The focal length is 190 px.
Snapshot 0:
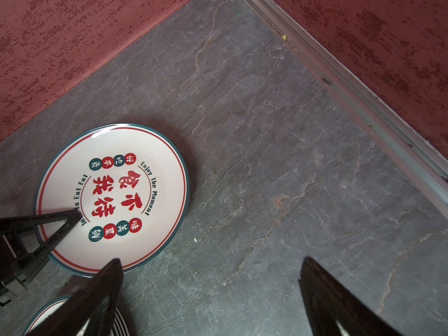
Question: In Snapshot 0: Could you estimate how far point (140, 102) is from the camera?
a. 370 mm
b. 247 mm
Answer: a. 370 mm

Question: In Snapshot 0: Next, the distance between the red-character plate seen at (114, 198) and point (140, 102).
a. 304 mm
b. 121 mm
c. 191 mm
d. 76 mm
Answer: c. 191 mm

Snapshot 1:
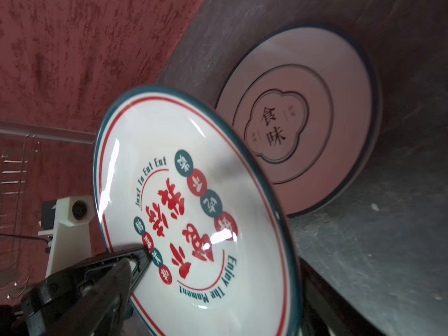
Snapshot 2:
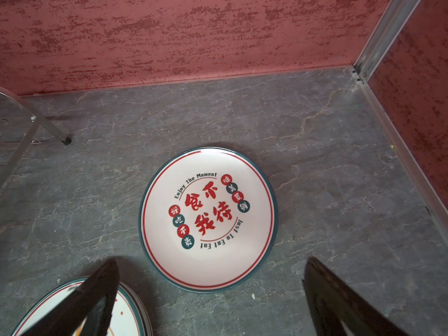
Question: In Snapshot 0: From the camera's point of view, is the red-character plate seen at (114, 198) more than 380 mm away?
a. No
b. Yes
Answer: a. No

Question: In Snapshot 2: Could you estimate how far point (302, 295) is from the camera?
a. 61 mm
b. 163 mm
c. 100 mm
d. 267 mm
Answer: d. 267 mm

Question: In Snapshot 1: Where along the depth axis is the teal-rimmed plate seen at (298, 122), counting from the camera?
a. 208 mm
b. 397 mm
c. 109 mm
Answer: a. 208 mm

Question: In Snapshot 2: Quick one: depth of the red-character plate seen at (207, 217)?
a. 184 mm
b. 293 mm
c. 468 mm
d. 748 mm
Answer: b. 293 mm

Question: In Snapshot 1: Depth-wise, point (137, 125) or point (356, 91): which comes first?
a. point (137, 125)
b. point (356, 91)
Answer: a. point (137, 125)

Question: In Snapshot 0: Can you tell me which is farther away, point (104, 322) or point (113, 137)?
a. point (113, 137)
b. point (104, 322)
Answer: a. point (113, 137)

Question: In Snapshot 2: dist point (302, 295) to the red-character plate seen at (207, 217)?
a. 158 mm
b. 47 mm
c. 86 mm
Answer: a. 158 mm

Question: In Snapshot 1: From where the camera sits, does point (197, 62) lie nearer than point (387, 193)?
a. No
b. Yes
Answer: a. No

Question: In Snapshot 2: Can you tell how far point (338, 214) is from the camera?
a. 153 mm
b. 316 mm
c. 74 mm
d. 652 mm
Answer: b. 316 mm

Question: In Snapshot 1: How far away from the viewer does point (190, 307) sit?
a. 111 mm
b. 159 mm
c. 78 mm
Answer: b. 159 mm

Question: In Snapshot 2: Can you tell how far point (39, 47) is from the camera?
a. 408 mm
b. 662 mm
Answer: a. 408 mm

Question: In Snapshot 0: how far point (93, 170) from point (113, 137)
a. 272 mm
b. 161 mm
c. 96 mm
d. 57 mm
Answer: d. 57 mm

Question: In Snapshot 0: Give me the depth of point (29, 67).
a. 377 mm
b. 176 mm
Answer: a. 377 mm

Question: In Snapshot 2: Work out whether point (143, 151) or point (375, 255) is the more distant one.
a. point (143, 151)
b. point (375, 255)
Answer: a. point (143, 151)

